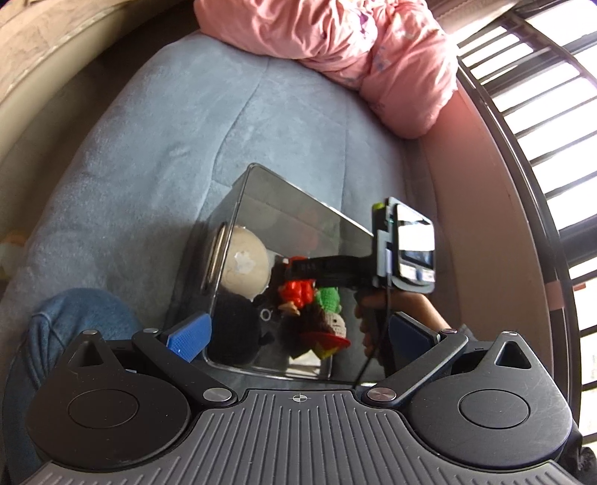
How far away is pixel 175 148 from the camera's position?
0.38 meters

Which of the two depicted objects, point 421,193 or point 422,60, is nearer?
point 422,60

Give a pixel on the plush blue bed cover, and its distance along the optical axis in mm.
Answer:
[149, 149], 348 mm

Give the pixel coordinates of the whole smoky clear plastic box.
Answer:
(284,239)

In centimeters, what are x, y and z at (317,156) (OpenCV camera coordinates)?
(4.3, -19.7, 59.7)

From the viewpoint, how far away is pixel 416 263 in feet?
0.82

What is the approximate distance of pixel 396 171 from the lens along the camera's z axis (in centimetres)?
81.8

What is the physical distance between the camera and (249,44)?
0.53m

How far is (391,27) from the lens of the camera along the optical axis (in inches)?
24.00

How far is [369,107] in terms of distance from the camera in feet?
2.87

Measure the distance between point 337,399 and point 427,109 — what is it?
89.7 cm

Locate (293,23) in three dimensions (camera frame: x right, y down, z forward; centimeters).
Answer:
(-1.0, -49.3, 47.4)

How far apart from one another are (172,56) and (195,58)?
52mm

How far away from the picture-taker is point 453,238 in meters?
0.71

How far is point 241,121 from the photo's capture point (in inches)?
18.96

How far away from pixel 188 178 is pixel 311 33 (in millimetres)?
439

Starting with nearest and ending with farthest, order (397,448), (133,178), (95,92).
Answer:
(397,448) → (133,178) → (95,92)

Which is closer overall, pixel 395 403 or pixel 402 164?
pixel 395 403

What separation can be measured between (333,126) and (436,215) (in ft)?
1.29
